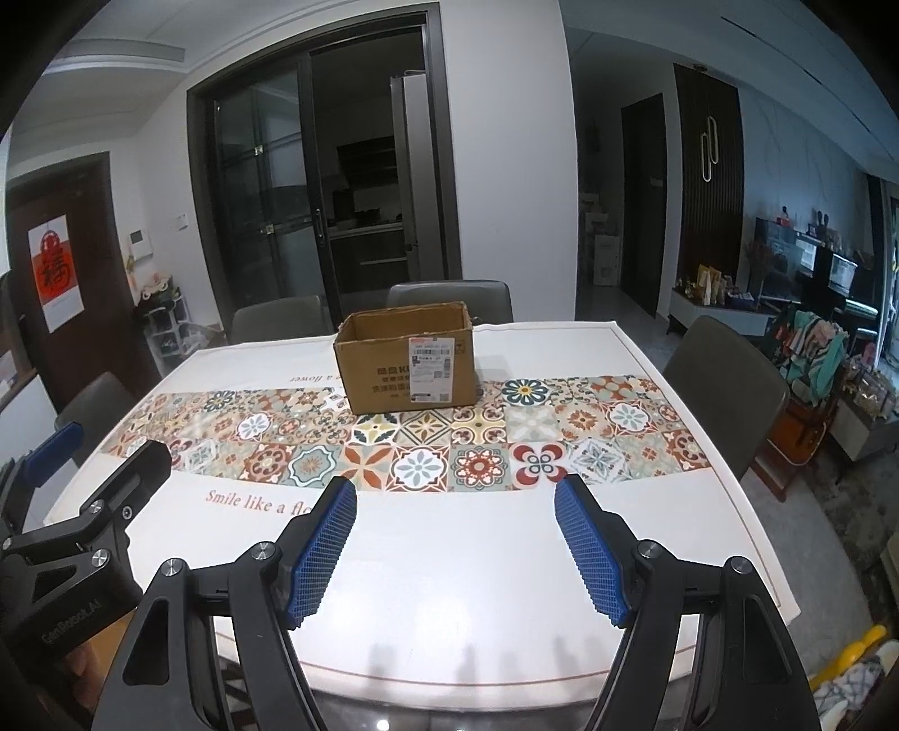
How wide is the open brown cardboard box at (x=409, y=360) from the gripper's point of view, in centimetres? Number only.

23.1

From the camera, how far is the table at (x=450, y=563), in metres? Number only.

0.367

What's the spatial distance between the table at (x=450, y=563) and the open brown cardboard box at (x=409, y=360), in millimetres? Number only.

326

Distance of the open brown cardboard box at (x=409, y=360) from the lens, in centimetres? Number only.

56.8

